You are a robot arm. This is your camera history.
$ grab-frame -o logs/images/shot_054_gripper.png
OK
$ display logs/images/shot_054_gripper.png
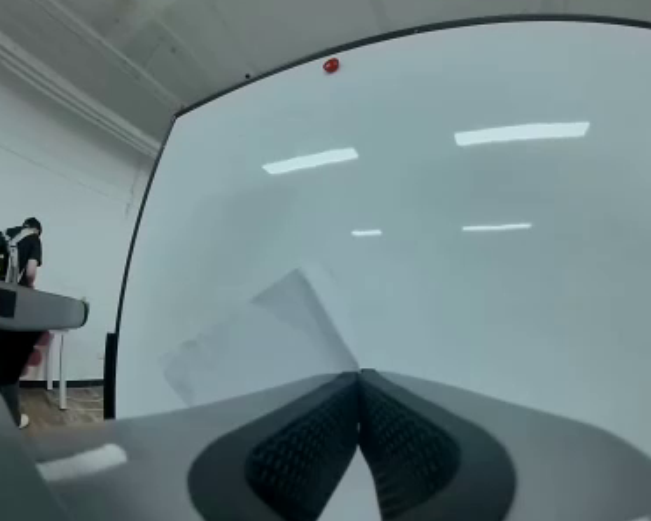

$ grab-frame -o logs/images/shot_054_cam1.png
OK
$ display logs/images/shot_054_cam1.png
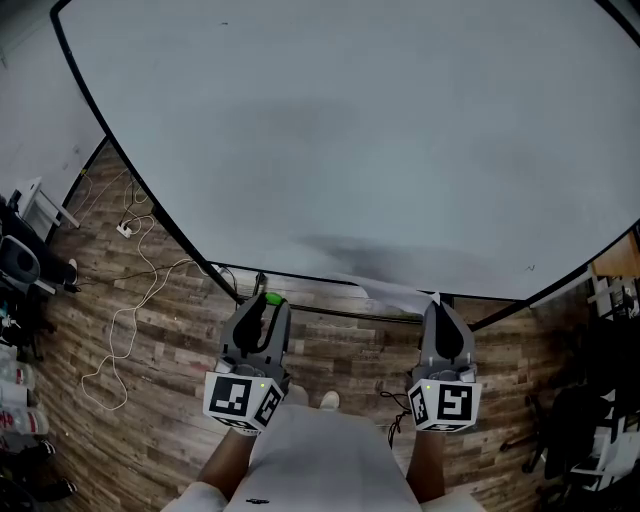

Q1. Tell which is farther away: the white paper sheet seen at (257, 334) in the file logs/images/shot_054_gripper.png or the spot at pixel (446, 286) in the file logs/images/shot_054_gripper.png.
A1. white paper sheet seen at (257, 334) in the file logs/images/shot_054_gripper.png

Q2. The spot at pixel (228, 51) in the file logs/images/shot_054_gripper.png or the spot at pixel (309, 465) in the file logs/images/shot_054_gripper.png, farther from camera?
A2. spot at pixel (228, 51) in the file logs/images/shot_054_gripper.png

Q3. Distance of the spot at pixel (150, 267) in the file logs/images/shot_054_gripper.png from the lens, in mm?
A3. 486

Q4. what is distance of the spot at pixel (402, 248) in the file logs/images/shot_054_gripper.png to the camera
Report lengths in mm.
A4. 268

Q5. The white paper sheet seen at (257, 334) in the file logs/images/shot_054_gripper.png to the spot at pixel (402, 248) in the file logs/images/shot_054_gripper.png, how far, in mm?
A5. 204

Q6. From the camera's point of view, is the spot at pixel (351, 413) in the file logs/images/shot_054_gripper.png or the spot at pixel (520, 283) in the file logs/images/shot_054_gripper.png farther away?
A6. spot at pixel (520, 283) in the file logs/images/shot_054_gripper.png

